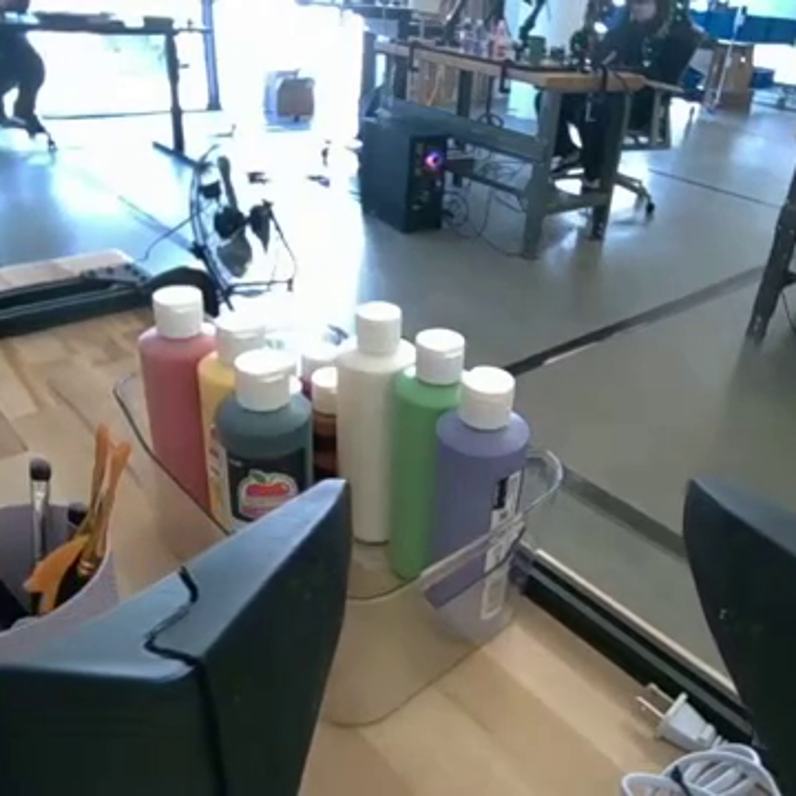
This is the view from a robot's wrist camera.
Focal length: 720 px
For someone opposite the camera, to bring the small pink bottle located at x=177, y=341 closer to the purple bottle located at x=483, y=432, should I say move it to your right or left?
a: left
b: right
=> a
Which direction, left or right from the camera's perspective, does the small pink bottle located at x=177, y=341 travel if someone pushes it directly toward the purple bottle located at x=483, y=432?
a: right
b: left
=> a
